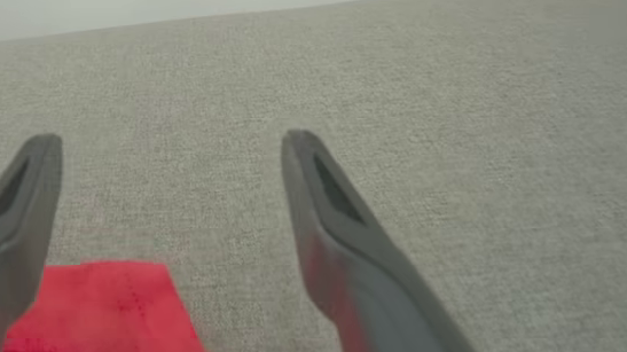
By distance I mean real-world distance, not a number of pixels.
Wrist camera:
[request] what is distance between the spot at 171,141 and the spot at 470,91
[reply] 15.8cm
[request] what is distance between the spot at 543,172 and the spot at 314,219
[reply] 19.5cm
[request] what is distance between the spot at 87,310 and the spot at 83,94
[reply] 17.6cm
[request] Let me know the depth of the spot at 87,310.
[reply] 15.9cm
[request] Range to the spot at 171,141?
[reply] 26.3cm
